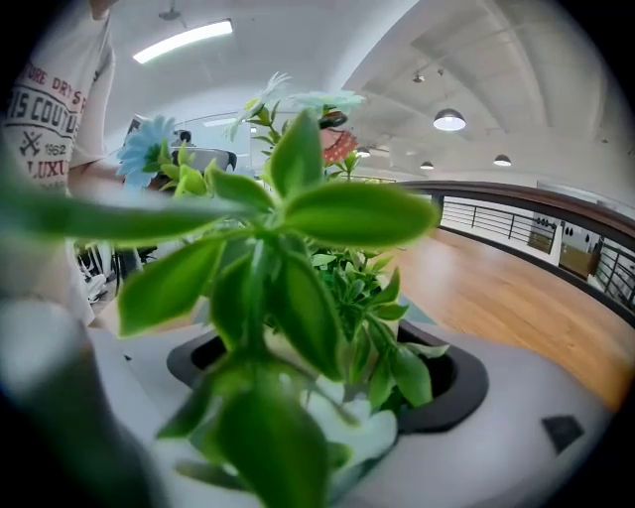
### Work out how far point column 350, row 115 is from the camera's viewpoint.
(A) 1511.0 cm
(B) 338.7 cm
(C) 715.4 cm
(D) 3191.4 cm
(B) 338.7 cm

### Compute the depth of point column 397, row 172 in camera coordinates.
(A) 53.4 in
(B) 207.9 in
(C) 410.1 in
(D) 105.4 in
(B) 207.9 in

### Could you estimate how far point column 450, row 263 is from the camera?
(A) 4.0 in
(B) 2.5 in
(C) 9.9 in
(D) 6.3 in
(C) 9.9 in

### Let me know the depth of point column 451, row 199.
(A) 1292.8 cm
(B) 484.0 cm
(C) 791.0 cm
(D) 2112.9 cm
(B) 484.0 cm

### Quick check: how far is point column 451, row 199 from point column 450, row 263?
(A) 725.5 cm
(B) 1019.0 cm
(A) 725.5 cm

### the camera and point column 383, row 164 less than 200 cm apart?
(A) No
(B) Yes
(A) No

